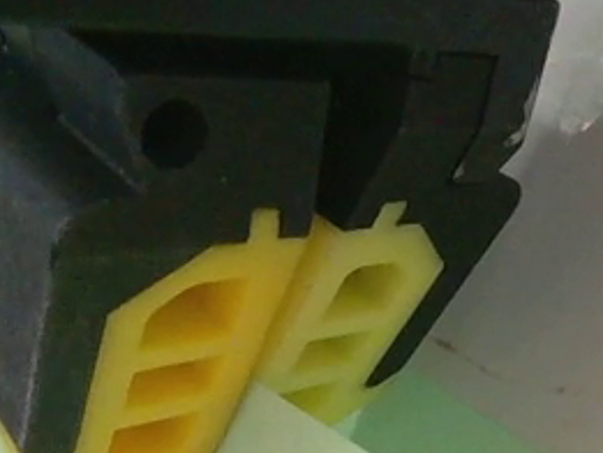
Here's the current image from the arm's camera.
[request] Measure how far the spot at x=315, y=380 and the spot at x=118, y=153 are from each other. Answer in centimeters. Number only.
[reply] 4.7
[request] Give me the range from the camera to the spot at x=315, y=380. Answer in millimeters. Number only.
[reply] 117
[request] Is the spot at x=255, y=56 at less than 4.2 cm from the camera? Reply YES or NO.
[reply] NO
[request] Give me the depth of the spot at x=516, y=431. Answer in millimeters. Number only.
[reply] 142
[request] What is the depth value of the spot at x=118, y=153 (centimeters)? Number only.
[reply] 8.1
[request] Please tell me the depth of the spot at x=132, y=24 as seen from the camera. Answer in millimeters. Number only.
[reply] 69
